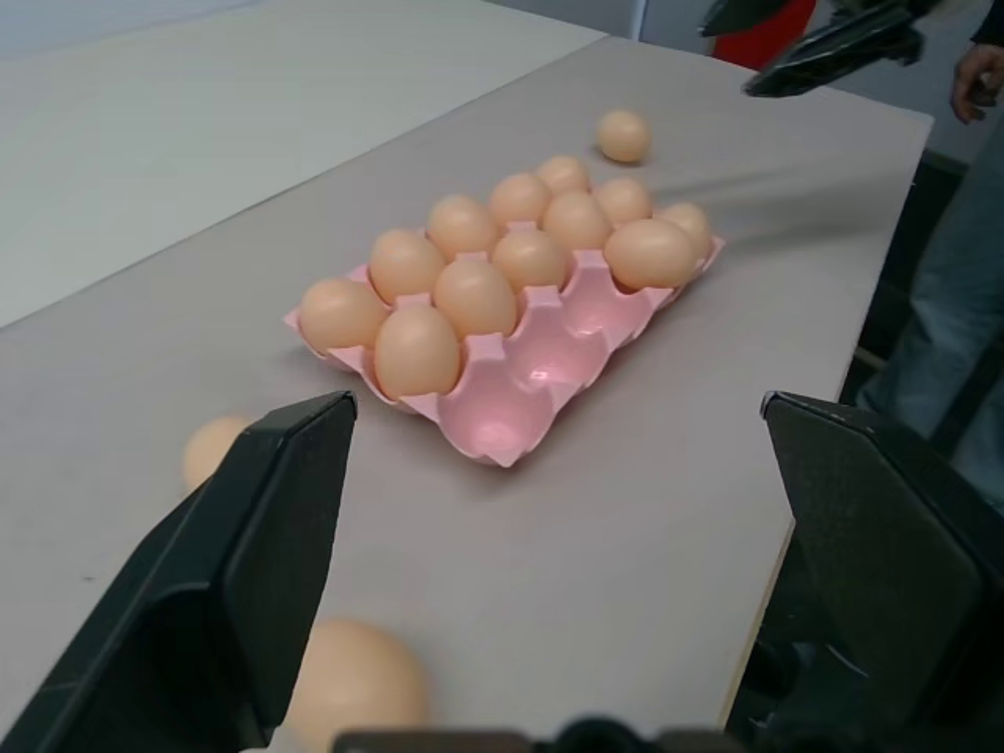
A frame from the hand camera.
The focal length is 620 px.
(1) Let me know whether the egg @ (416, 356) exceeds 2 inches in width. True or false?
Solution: false
